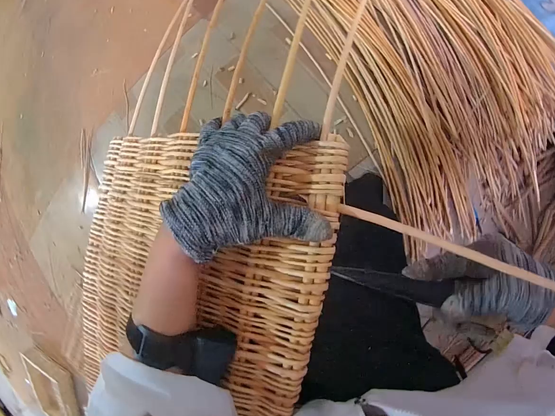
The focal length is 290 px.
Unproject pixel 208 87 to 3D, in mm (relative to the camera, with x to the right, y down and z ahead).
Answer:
(-174, -311, 692)

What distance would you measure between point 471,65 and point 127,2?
100.8 cm

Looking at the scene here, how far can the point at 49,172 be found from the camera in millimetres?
845

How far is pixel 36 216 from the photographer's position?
0.884 metres

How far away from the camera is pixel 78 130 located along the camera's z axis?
0.782m

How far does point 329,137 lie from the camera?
0.761ft

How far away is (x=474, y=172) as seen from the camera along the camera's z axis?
58.9cm

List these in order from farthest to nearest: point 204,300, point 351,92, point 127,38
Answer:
point 127,38, point 351,92, point 204,300

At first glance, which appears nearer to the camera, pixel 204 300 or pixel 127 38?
pixel 204 300

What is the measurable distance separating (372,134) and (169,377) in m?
0.623

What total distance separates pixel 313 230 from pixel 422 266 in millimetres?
90

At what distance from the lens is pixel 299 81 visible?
0.675 metres

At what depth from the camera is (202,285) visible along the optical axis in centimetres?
27.6

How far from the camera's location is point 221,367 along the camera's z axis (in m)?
0.251

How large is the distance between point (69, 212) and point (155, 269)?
0.880m

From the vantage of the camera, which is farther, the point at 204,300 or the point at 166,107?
the point at 166,107

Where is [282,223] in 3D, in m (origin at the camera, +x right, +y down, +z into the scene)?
(0.004, 0.011, 0.214)

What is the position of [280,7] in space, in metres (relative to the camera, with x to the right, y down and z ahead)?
(0.013, -0.524, 0.634)

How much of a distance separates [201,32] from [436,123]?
0.634m

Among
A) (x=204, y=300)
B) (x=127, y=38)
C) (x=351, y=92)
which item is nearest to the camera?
(x=204, y=300)

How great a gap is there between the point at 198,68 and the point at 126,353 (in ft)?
1.025

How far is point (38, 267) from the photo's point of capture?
903 millimetres
